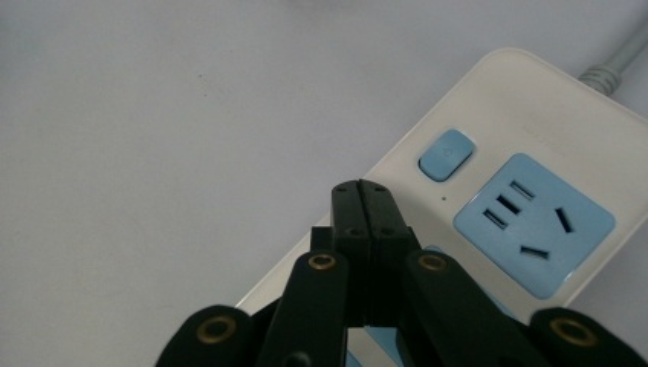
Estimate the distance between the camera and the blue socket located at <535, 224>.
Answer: 10.0 centimetres.
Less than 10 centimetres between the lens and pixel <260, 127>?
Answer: No.
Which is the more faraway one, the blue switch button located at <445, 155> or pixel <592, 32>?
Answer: Pixel <592, 32> is the farther one.
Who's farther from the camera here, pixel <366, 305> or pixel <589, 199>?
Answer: That would be pixel <589, 199>.
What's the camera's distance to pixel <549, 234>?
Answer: It's about 9.9 centimetres away.
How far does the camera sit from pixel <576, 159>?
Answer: Roughly 10.3 centimetres.
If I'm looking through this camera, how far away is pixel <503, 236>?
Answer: The camera is 10.1 centimetres from pixel <503, 236>.
